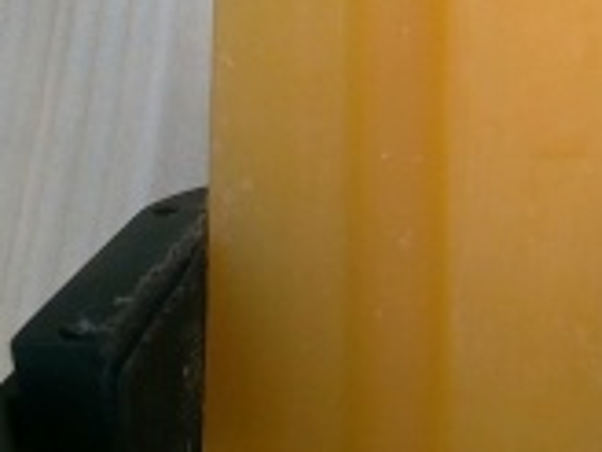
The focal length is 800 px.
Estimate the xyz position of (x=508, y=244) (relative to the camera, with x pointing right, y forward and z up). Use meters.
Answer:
(0.020, 0.073, -0.002)

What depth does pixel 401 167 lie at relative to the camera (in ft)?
0.253

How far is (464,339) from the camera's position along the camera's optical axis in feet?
0.243

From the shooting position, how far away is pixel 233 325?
81mm

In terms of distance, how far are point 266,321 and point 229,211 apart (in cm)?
1.1

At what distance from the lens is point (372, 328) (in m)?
0.077

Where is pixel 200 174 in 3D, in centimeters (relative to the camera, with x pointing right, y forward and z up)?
(-2.1, 18.0, 1.1)

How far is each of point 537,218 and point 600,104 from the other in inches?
0.49

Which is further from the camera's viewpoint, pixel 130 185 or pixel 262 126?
pixel 130 185

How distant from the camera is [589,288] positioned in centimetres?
7.2

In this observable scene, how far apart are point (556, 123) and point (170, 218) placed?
0.042m

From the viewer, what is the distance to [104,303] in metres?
0.074

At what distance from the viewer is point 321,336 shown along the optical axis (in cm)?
7.9

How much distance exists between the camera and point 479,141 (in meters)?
0.074

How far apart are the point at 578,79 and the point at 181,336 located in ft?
0.149

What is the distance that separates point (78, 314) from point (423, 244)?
31 millimetres

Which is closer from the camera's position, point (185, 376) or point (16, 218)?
point (185, 376)

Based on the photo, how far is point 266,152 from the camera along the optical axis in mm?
80

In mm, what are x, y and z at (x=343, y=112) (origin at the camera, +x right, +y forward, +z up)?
(4, 79, 11)

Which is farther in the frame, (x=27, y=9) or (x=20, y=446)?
(x=27, y=9)
